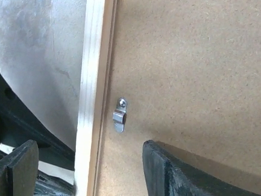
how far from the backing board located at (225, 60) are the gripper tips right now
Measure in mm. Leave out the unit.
81
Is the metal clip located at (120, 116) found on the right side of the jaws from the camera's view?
yes
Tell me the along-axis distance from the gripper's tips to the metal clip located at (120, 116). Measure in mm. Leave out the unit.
21
